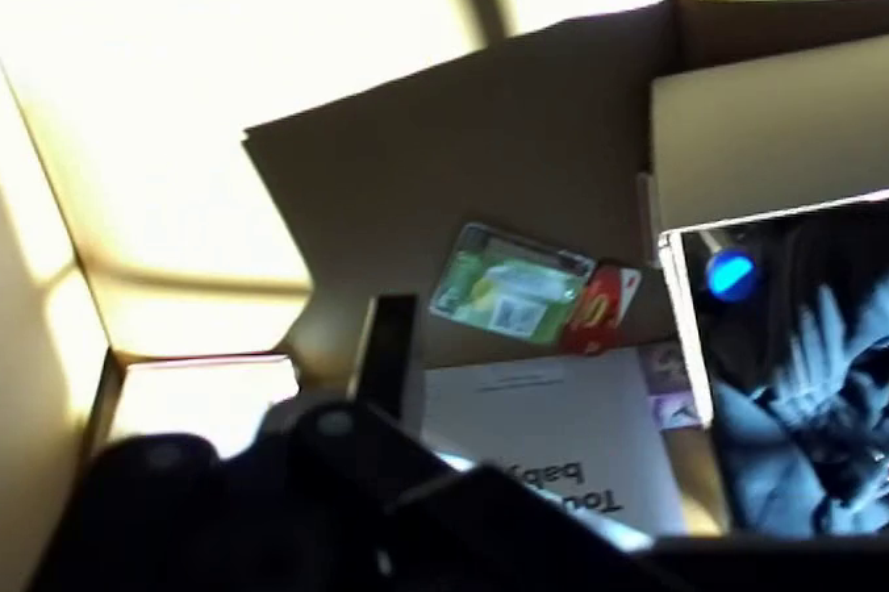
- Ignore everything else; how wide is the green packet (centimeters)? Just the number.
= 12.2
